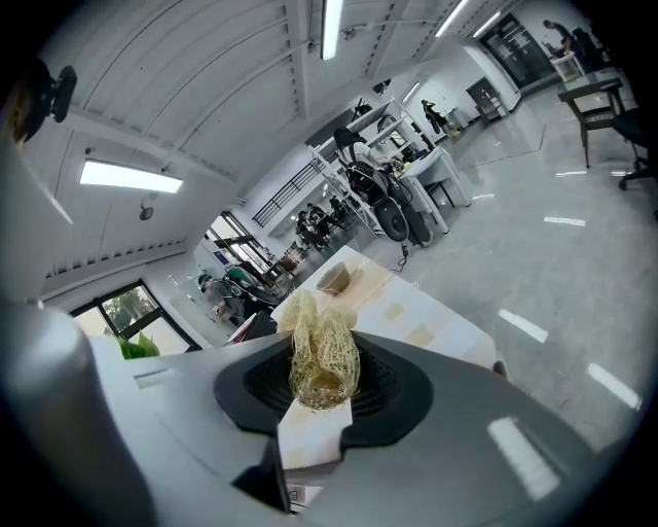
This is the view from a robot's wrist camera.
Please report the distance between the lens and pixel (197, 174). Answer in metres.
1.78 m.

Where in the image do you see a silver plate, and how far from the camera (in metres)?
I can't answer that: there isn't a silver plate in the photo.

distance from camera to pixel (396, 123) (metres)?
2.14 m.

Find the scrubber. Give the pixel, then the depth in metres.
(320, 356), 0.08 m

